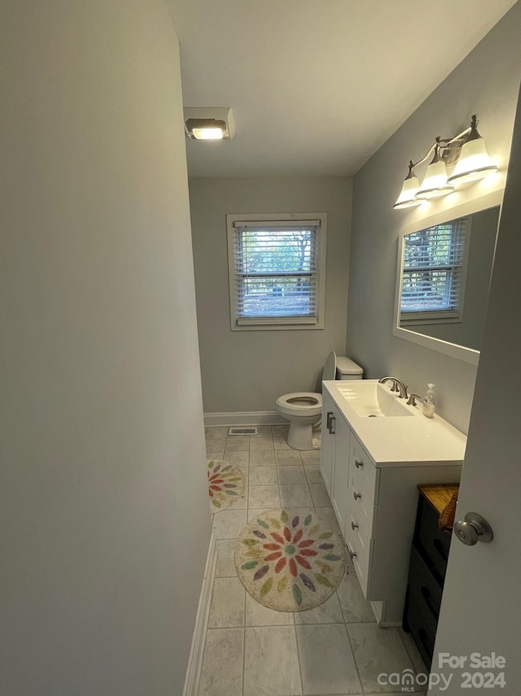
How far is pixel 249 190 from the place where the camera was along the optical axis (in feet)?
8.82

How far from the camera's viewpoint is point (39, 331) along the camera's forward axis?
417mm

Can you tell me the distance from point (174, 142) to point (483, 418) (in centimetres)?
133

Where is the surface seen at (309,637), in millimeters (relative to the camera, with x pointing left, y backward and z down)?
(-219, -1288, 1291)

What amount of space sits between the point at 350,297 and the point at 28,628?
2863 mm

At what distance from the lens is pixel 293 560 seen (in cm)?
164

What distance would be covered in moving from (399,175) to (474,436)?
5.90 feet

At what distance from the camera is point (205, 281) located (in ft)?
9.33

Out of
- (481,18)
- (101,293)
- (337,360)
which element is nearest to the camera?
(101,293)

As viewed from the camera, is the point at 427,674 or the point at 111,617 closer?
the point at 111,617

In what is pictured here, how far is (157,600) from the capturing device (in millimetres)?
829

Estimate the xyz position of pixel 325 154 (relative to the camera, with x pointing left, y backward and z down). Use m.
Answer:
(-0.51, -2.22, -1.50)

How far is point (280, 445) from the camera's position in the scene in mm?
2797

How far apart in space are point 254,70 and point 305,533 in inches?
99.6

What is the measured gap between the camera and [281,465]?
249cm

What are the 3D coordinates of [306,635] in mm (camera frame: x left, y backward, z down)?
(-208, -1293, 1288)

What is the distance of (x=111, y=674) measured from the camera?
591 millimetres

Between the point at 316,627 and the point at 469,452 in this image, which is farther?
the point at 316,627

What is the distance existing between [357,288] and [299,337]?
2.45 feet

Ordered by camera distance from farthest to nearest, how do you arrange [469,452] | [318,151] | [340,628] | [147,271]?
[318,151]
[340,628]
[147,271]
[469,452]

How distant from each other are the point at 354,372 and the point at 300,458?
2.99ft

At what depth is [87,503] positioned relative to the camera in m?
0.52

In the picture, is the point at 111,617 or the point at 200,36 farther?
the point at 200,36
